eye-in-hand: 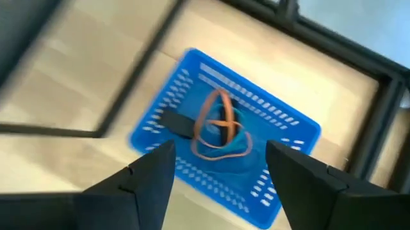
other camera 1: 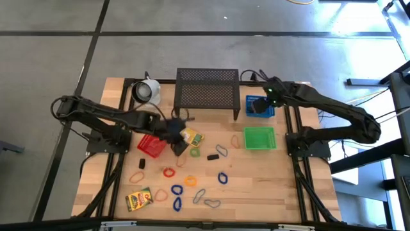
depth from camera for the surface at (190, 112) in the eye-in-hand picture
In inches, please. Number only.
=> 9.9
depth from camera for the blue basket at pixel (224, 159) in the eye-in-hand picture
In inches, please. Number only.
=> 9.5
